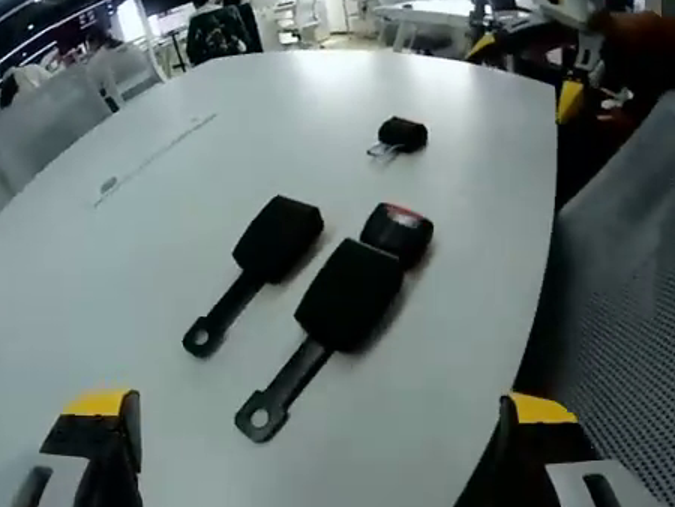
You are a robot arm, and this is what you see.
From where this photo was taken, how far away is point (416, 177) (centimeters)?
32.2 cm
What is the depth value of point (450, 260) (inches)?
9.8 in
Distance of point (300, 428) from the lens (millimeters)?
177 mm
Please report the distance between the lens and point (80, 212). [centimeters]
37.0 cm
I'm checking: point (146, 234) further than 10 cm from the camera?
Yes
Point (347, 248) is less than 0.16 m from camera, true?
No
